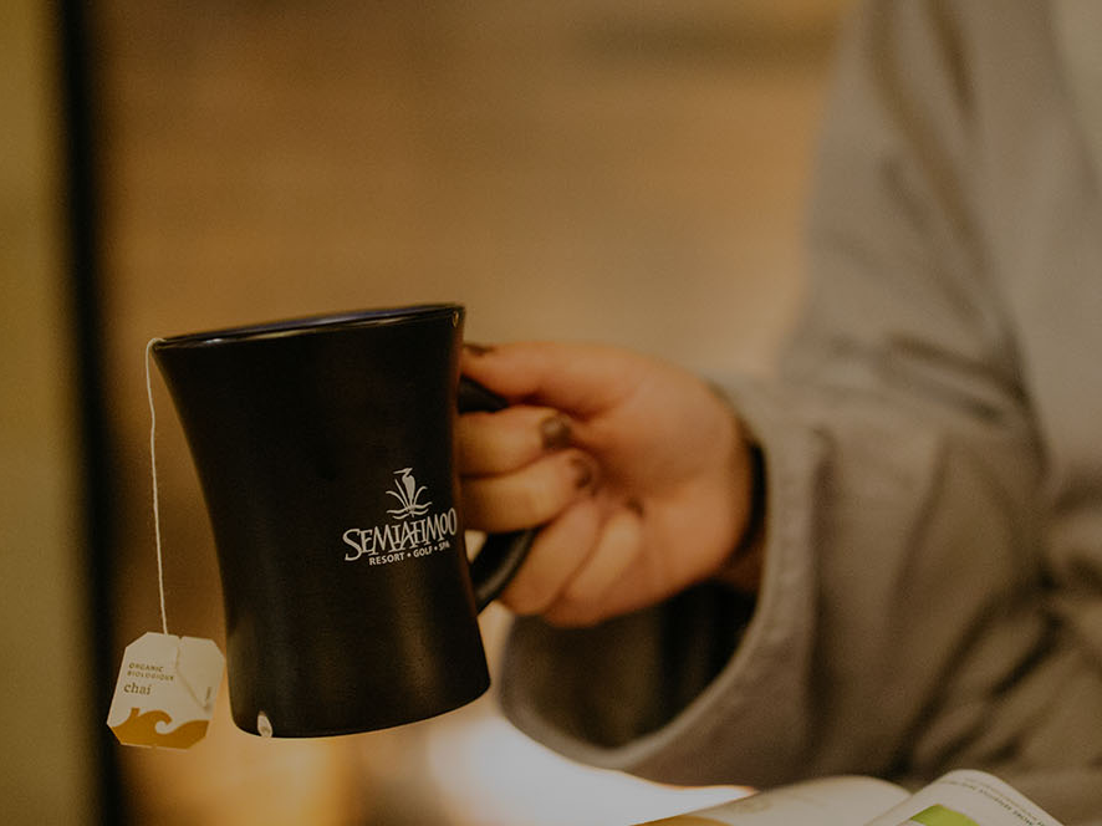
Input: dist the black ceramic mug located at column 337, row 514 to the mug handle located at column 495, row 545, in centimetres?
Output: Around 8.7 centimetres
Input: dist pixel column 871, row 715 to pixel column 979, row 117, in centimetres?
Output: Around 23.9 centimetres
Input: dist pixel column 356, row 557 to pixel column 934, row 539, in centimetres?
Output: Around 25.7 centimetres
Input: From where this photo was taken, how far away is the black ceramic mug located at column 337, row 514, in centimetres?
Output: Around 34.0 centimetres
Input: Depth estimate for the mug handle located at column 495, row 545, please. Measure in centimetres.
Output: Around 42.3 centimetres
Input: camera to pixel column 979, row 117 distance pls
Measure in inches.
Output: Around 22.1 inches
